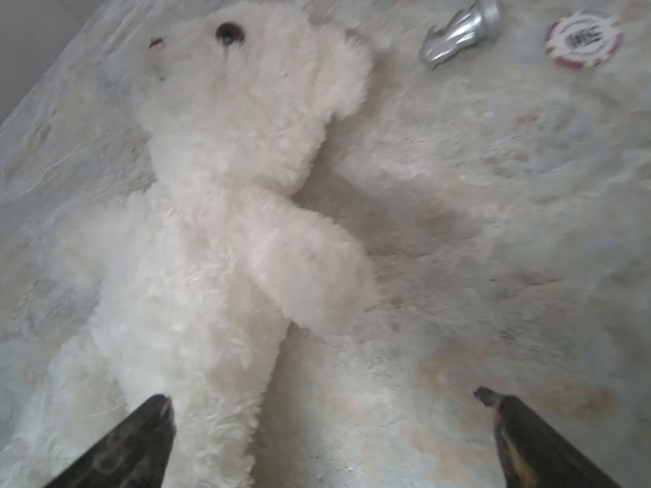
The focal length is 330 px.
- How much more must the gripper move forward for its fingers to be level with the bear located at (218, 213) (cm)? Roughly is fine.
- 8 centimeters.
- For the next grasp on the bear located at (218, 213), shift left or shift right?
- Left.
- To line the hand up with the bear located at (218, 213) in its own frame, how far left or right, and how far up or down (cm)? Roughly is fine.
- Left 5 centimeters and up 2 centimeters.
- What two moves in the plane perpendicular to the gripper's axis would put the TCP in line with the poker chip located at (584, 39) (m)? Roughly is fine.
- Right 0.16 meters and up 0.09 meters.
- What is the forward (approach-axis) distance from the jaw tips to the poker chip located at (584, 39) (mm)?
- 171 millimeters.
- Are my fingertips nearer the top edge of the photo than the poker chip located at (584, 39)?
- No.
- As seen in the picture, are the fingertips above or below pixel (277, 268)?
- Below.
